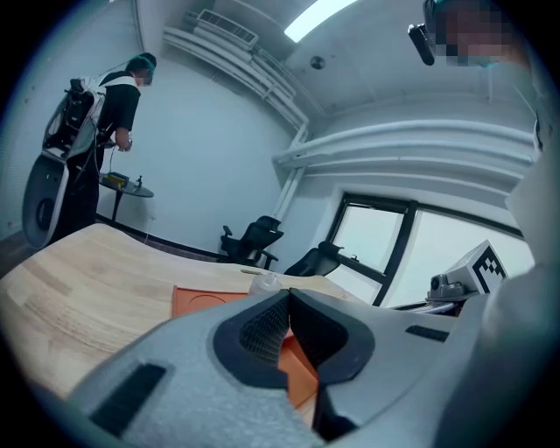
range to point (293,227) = 2.00 metres
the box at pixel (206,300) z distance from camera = 0.22 metres
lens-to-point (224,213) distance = 1.95 metres
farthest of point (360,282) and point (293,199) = point (293,199)
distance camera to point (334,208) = 1.75 metres
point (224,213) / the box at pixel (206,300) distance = 1.92 metres
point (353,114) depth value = 1.69 metres
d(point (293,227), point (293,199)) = 0.53 metres
